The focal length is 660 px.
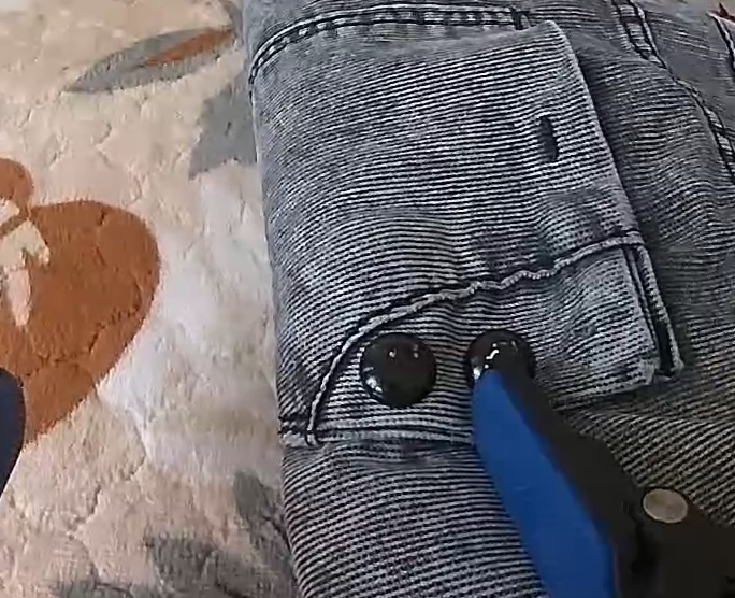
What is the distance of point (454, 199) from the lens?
138 mm

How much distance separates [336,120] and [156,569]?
10.7cm

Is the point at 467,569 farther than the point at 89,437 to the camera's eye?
No

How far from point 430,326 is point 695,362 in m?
0.059

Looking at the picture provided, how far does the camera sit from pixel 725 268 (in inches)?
5.56

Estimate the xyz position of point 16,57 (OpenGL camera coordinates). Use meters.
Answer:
(-0.140, 0.096, -0.225)

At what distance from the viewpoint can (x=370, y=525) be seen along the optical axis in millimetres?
111

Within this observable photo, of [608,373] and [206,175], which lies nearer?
[608,373]

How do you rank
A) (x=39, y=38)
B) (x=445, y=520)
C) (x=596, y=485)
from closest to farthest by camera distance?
(x=596, y=485) → (x=445, y=520) → (x=39, y=38)

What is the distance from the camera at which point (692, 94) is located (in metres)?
0.169

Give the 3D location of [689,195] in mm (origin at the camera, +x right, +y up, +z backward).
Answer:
(80, 22, -148)

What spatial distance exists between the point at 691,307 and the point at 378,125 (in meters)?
0.083

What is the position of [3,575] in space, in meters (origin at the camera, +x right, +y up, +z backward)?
(-0.072, -0.062, -0.115)

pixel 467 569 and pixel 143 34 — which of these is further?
pixel 143 34

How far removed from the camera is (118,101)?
21.4 centimetres

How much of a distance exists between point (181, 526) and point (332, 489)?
0.038 metres

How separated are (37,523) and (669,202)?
16.0cm

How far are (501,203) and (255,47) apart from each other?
8.5 centimetres

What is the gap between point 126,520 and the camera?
0.129m

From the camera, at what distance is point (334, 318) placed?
12.8 cm

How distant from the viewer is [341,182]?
14.2 centimetres

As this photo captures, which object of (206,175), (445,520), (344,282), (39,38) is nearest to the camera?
(445,520)

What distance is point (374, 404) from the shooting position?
0.121 metres
